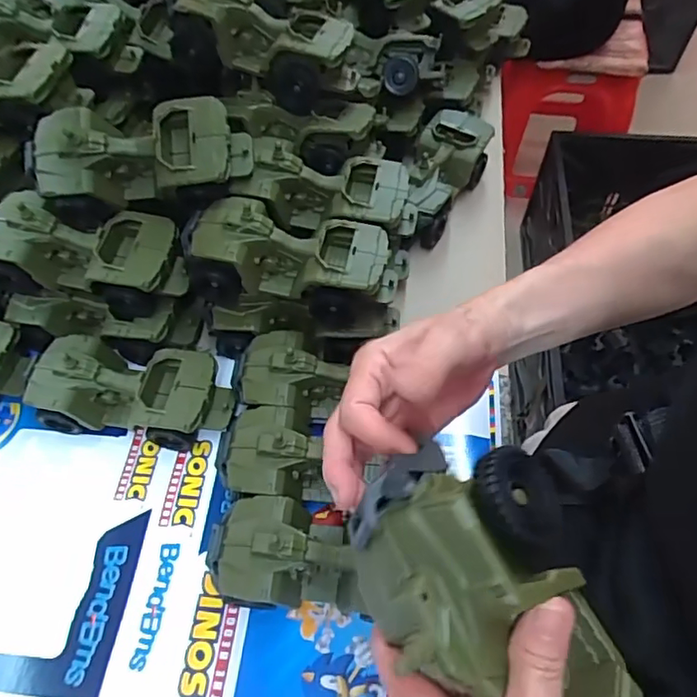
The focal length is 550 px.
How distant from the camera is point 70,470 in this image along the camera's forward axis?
53.6 centimetres

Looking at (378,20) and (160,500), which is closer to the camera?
(160,500)

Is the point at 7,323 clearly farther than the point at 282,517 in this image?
Yes

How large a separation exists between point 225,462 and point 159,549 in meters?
0.107

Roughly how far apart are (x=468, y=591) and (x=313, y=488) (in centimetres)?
29.7

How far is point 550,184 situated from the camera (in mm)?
1334

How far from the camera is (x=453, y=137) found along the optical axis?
65.4 cm

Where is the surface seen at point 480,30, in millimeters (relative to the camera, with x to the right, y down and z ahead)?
(165, -397, 692)

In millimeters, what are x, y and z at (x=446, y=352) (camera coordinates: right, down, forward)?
(47, 2, 265)

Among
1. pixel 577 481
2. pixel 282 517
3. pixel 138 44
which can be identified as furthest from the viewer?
pixel 138 44

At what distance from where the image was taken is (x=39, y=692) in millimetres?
439

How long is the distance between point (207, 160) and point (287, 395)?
0.733 ft

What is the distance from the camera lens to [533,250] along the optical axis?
1.370 meters

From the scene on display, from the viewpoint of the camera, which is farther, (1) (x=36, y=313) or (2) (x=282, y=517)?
(1) (x=36, y=313)

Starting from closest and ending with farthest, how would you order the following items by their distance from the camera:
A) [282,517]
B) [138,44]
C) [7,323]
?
[282,517] → [7,323] → [138,44]

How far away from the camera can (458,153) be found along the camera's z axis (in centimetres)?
65.3

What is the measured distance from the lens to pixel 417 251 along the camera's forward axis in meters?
0.726

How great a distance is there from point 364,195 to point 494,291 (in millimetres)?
261

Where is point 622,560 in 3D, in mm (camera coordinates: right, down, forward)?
(131, 102, 265)

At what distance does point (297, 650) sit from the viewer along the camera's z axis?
452 mm

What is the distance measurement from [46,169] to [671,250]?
19.26 inches

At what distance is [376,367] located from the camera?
291 millimetres

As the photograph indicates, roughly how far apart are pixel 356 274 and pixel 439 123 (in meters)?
0.304
